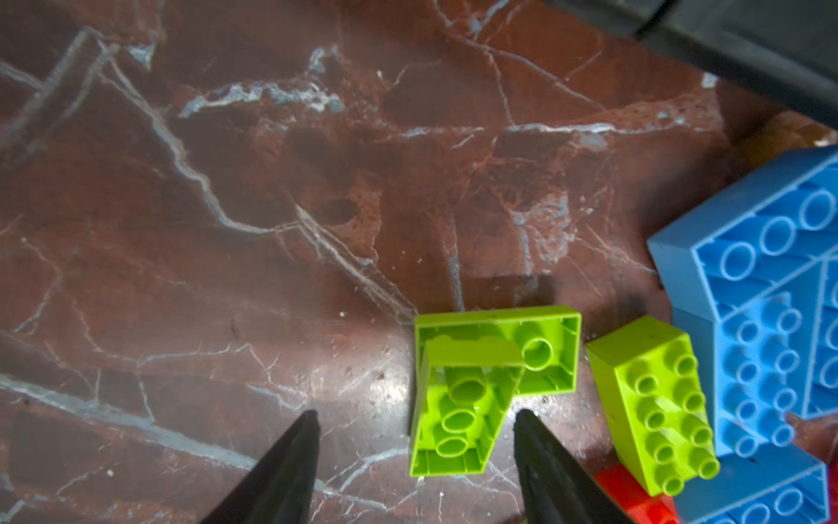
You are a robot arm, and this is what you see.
Relative to the gripper in the camera image, which side does the red lego at <615, 481> occupy, right or left?

right

If fog creeps into the image from the bottom edge, which of the red lego at <615, 481> or the lime green brick at <644, 364> is swallowed first?

the red lego

Reading the image from its top edge downward, does the lime green brick at <644, 364> come after the red lego at <615, 481>?

no

